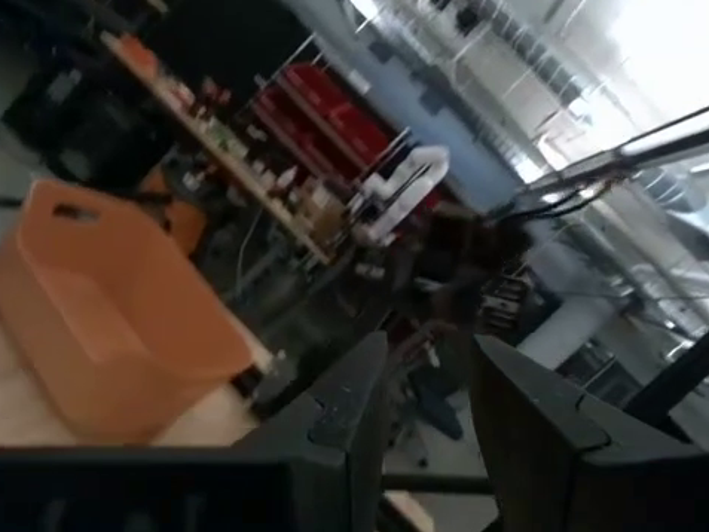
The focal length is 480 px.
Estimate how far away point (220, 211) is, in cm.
310.4
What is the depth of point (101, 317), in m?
0.602
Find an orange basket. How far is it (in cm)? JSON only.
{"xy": [119, 321], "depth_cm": 62.3}
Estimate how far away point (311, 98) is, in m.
4.277
